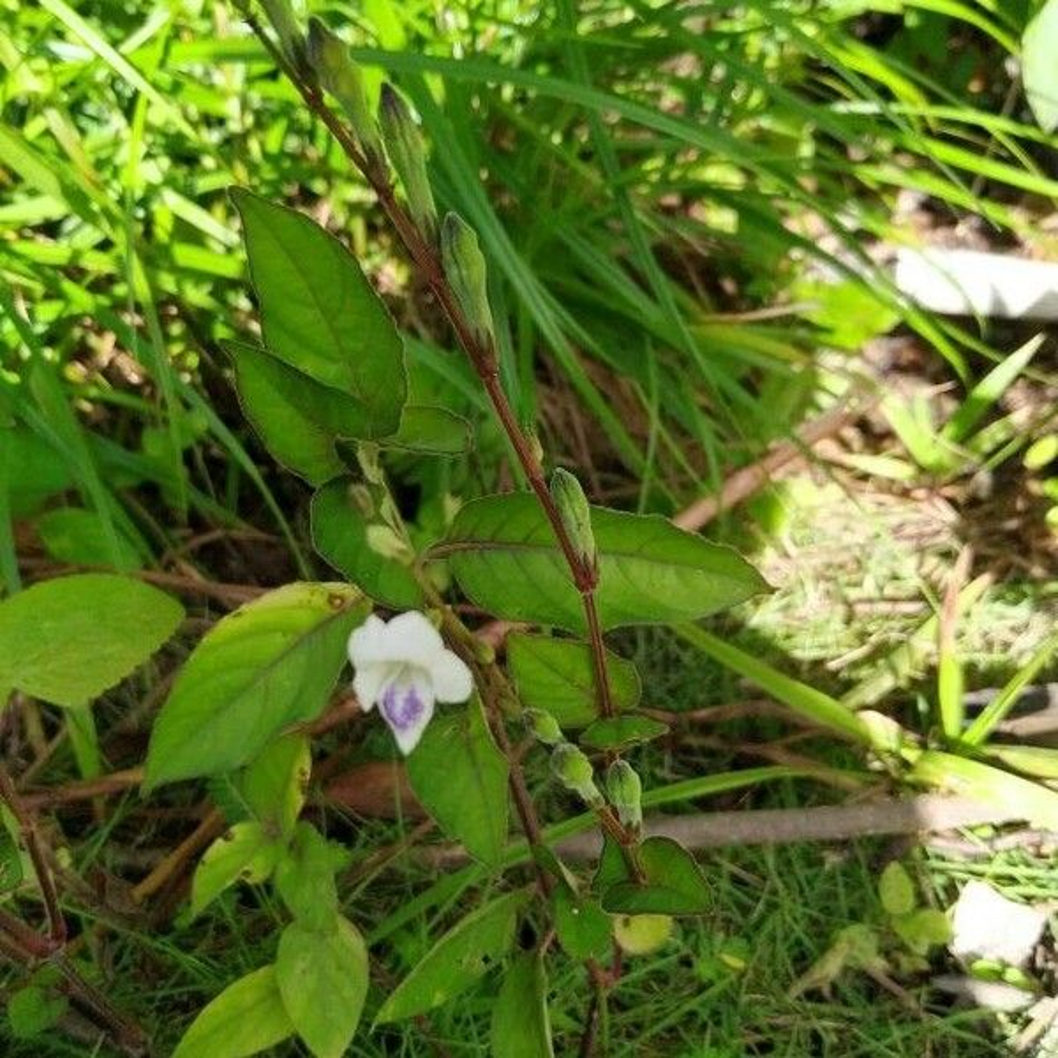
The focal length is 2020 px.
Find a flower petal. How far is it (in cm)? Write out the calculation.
Location: (408, 707)
Edge pixels: (404, 755), (409, 669)
Apparent span = √((409 - 404)² + (755 - 669)²) = 86 px
Physical span ≈ 1.4 cm
Distance = focal length × physical span / apparent span = 2020 × 1.4 / 86 = 32.9 cm
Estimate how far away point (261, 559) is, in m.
0.54
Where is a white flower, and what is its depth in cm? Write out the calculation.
Location: (406, 672)
Edge pixels: (372, 614), (429, 722)
Apparent span = √((429 - 372)² + (722 - 614)²) = 122 px
Physical span ≈ 2.0 cm
Distance = focal length × physical span / apparent span = 2020 × 2.0 / 122 = 33.1 cm
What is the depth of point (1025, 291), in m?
0.58
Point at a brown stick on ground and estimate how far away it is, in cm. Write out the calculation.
Location: (771, 464)
Edge pixels: (679, 526), (875, 397)
Apparent span = √((875 - 679)² + (526 - 397)²) = 235 px
Physical span ≈ 6.4 cm
Distance = focal length × physical span / apparent span = 2020 × 6.4 / 235 = 55.0 cm
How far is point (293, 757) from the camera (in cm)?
40.4
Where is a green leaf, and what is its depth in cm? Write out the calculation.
Location: (630, 566)
Edge pixels: (432, 552), (764, 588)
Apparent span = √((764 - 432)² + (588 - 552)²) = 334 px
Physical span ≈ 5.6 cm
Distance = focal length × physical span / apparent span = 2020 × 5.6 / 334 = 33.9 cm
